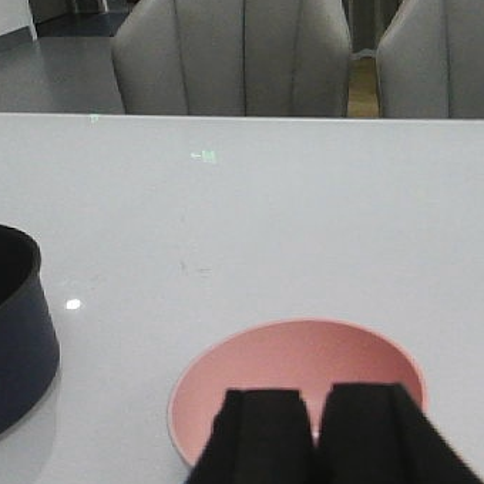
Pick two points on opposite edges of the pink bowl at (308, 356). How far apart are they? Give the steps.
Real size ≈ 13.7 cm
Opposite edges: (167, 408), (406, 354)
Size in pixels = sqrt((406 - 167)^2 + (408 - 354)^2) = 245 px
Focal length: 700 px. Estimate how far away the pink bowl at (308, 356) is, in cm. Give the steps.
Depth = focal length * real size / size in pixels = 700 * 13.7 / 245 = 39.1 cm
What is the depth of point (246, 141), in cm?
87.4
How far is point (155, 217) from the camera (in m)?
0.708
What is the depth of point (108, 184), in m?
0.791
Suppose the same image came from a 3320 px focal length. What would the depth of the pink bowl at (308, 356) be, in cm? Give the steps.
Depth = focal length * real size / size in pixels = 3320 * 13.7 / 245 = 185.6 cm
